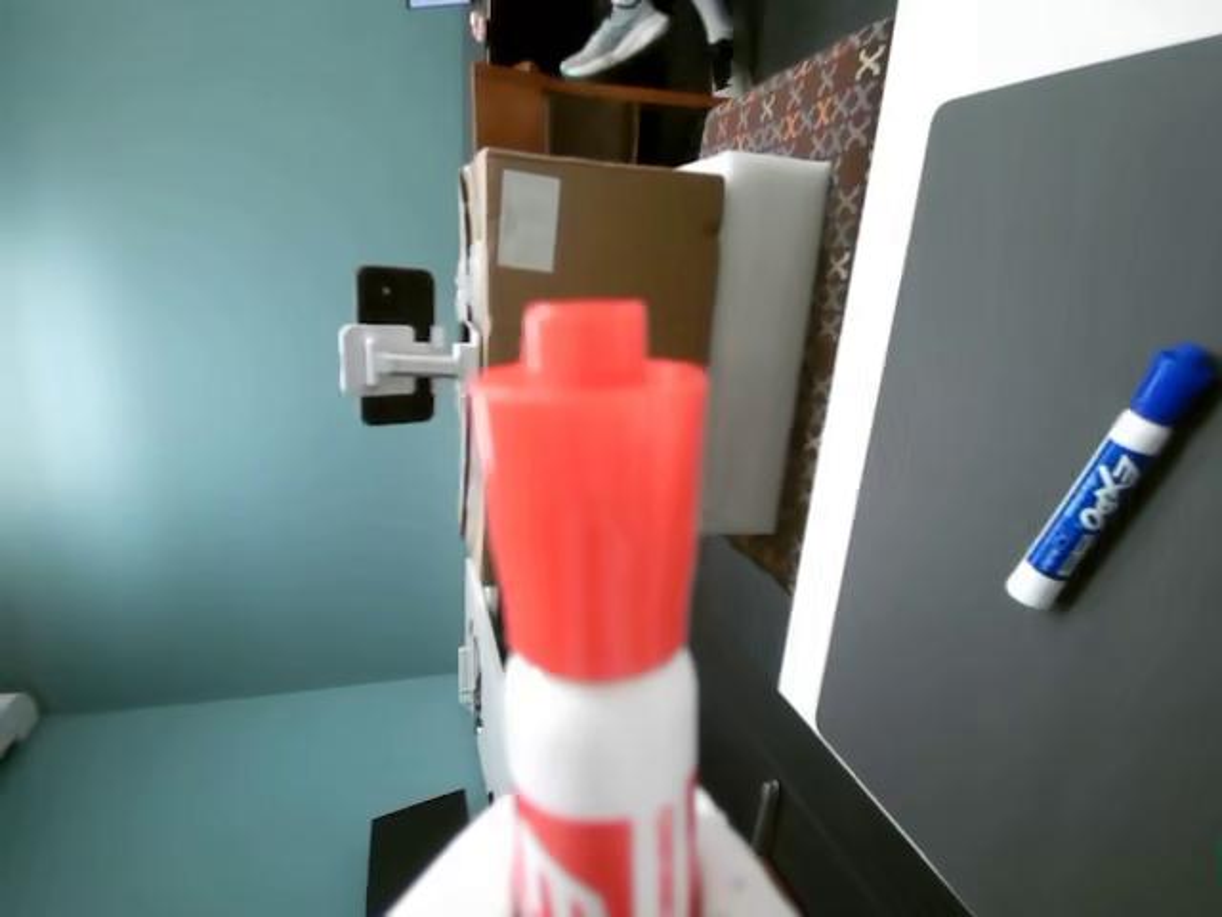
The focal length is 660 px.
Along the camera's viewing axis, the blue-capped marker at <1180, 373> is 22.7 centimeters out.
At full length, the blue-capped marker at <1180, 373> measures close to 11.9 centimeters.
